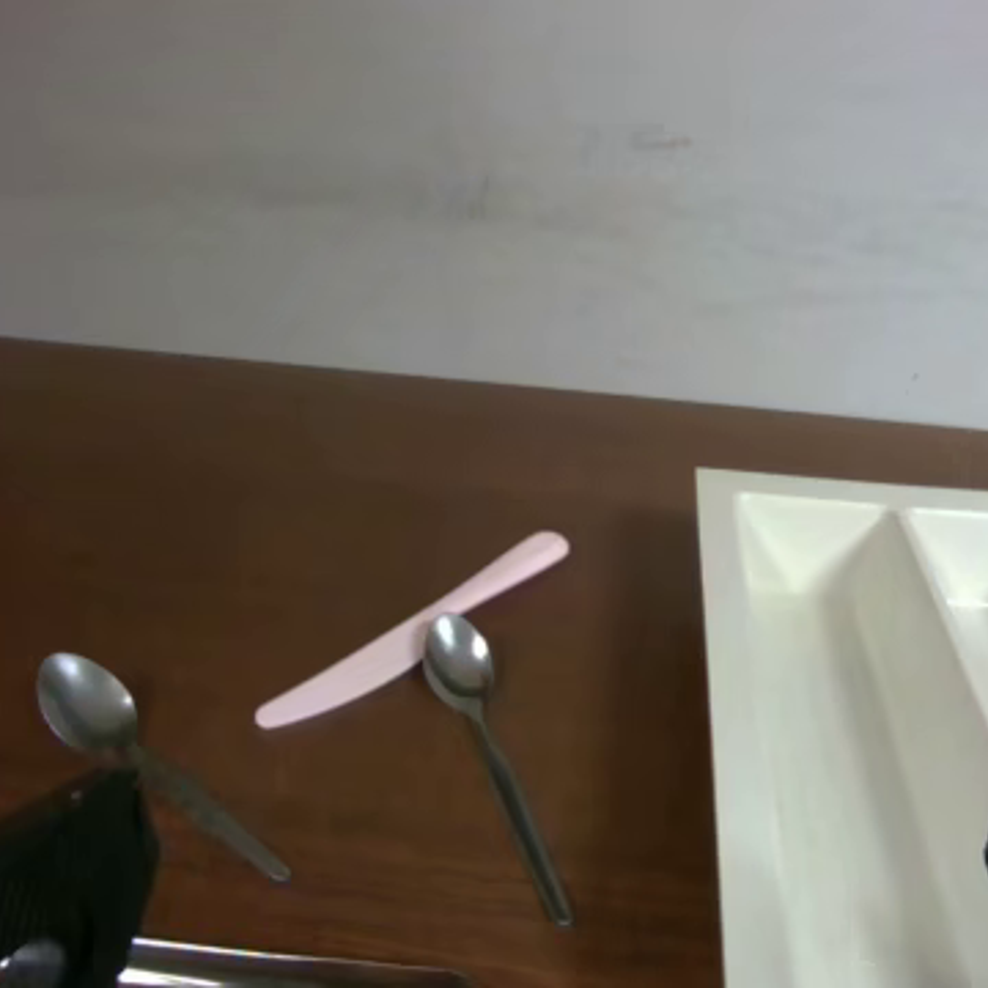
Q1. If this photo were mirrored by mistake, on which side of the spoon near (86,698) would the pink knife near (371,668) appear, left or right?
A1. left

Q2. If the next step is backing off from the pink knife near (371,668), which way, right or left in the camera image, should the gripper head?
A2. right

